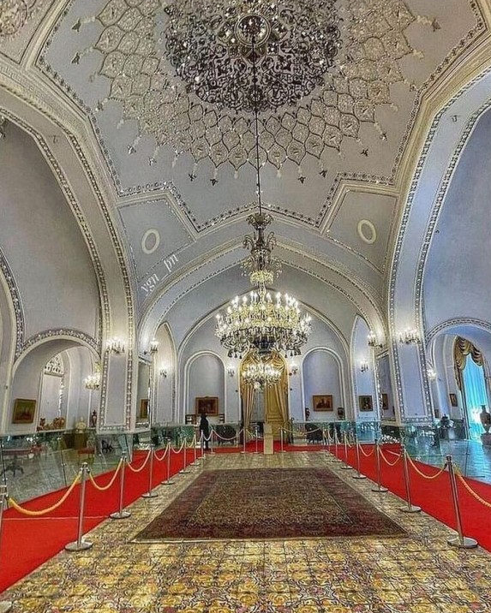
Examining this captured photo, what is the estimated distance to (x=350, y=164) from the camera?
958cm

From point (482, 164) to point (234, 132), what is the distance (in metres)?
5.99

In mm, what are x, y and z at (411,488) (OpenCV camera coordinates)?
(2782, 3037, 6403)

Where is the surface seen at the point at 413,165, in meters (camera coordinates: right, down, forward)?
(3.78, -3.16, 8.56)

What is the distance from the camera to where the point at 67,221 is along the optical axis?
1031 cm

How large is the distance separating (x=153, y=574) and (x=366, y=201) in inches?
371

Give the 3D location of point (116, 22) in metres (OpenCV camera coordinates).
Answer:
(-2.17, -4.79, 6.54)

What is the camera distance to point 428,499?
18.6ft

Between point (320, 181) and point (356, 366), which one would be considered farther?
point (356, 366)

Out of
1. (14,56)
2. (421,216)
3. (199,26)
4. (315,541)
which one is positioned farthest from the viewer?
(421,216)

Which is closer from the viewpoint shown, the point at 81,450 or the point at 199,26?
the point at 199,26

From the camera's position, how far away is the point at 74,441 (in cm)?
1263

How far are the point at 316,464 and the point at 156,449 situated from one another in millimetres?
6140

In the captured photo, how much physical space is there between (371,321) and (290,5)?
8583 mm

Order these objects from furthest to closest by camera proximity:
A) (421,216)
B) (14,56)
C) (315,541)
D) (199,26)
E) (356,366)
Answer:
(356,366) > (421,216) > (199,26) > (14,56) > (315,541)

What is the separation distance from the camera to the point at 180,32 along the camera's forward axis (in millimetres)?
7065

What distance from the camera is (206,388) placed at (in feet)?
57.8

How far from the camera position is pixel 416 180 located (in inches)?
345

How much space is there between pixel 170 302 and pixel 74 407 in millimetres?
10807

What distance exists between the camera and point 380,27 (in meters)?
6.85

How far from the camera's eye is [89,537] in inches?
170

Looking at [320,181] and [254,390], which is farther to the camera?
[254,390]

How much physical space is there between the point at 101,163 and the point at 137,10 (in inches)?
129
